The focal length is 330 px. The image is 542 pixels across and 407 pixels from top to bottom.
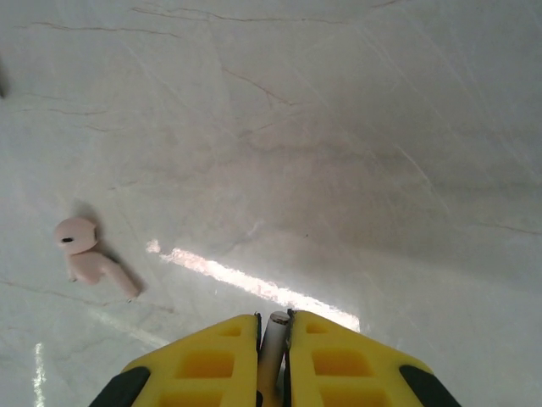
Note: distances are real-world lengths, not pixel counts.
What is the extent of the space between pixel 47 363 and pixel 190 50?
18.1 cm

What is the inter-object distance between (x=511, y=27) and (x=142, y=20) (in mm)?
114

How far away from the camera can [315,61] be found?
0.103 meters

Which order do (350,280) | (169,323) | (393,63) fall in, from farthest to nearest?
(169,323)
(350,280)
(393,63)

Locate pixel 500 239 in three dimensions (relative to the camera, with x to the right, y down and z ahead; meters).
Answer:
(0.072, 0.011, 0.102)

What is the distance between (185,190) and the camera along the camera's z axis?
12.8cm

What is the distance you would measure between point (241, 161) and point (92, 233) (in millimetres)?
75

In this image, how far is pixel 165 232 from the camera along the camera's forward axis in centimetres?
13.6

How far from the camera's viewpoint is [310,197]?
0.378 ft

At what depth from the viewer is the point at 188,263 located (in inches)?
5.38

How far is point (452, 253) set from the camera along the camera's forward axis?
107 mm

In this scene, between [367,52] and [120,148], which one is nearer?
[367,52]

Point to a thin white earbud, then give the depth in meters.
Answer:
[275,332], 0.084 meters

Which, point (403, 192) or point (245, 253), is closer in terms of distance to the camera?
point (403, 192)

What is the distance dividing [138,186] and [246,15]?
0.075 m

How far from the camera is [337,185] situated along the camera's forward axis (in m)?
0.111

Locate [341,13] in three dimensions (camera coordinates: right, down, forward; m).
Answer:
(0.022, -0.057, 0.098)

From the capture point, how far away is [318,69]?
10.4cm
